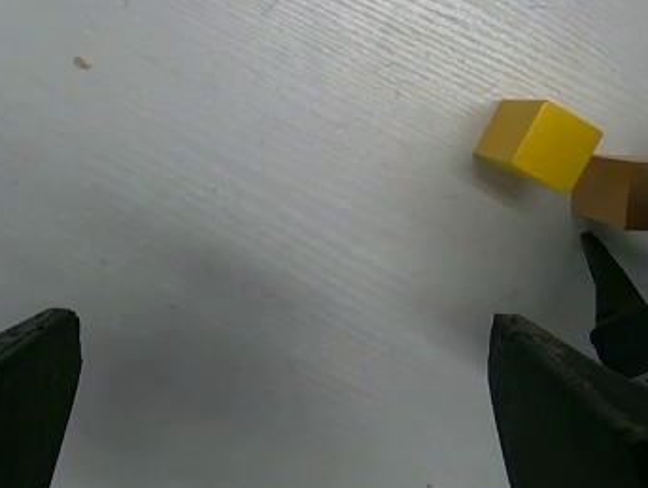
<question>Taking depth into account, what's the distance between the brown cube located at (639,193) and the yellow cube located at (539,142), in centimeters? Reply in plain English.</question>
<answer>Measured point to point, the brown cube located at (639,193) and the yellow cube located at (539,142) are 4.0cm apart.</answer>
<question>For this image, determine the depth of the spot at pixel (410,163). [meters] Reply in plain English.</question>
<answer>Seen from the camera, the spot at pixel (410,163) lies at a depth of 0.304m.</answer>
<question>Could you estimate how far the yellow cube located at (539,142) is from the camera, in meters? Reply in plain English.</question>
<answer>The distance between the lens and the yellow cube located at (539,142) is 0.255m.</answer>
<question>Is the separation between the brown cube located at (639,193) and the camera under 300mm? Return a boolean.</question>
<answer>True</answer>
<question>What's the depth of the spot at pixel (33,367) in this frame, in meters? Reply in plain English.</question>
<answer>From the lens, the spot at pixel (33,367) is about 0.125m away.</answer>
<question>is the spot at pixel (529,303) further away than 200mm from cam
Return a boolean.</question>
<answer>True</answer>
